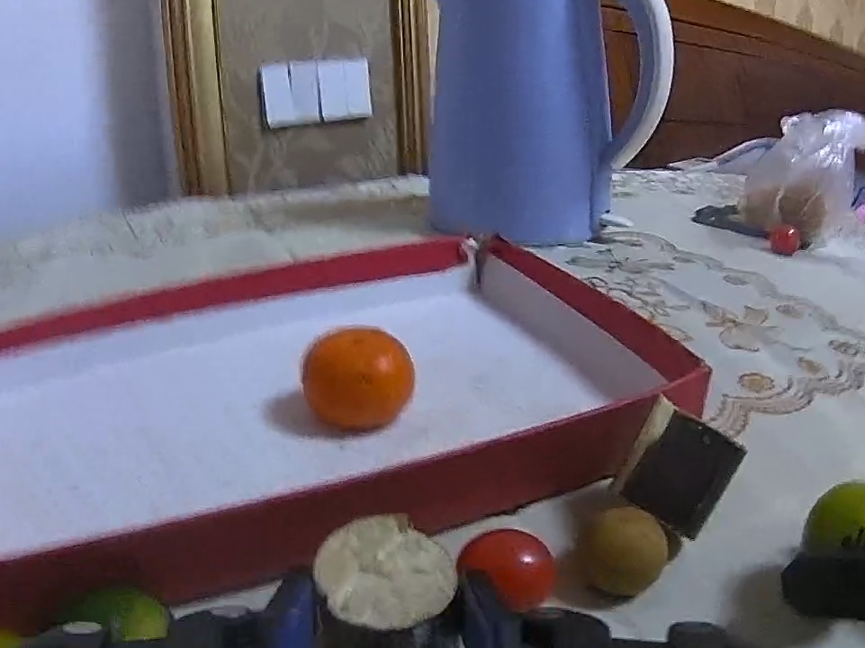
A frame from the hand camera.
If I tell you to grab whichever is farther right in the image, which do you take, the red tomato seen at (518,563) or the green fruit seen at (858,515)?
the green fruit
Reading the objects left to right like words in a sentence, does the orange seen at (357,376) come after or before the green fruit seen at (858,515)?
before
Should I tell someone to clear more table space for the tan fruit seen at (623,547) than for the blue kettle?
no
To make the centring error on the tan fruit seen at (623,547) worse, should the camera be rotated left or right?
left
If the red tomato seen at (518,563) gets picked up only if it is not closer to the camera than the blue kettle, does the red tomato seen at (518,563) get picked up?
no
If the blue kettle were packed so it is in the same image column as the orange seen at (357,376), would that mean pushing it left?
yes
